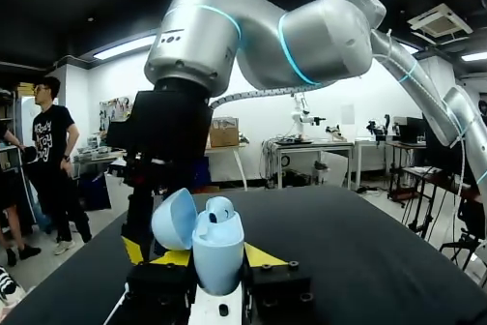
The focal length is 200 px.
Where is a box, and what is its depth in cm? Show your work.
Pixel: (223, 128)
Edge pixels: (223, 117), (225, 146)
Size in the image = sqrt((225 - 223)^2 + (146 - 117)^2) = 29 px
True size: about 34.8 cm
Depth = focal length * true size / size in the image = 200 * 34.8 / 29 = 240.0 cm
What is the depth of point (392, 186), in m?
2.263
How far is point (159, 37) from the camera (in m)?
0.173
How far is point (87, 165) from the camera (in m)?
3.001
